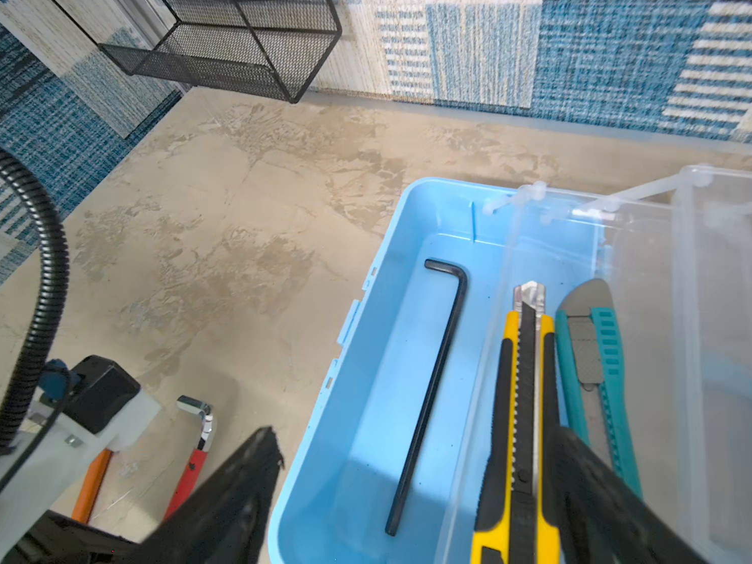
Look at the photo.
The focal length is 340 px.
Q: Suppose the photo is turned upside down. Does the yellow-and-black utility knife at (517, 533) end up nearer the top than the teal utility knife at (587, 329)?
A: yes
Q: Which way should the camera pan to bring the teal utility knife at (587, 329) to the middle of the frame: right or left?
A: right
